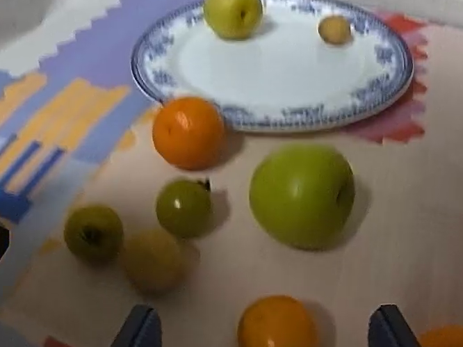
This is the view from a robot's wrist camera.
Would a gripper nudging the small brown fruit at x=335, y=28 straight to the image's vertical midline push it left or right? left
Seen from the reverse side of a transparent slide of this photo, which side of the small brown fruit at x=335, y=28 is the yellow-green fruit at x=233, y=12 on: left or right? right
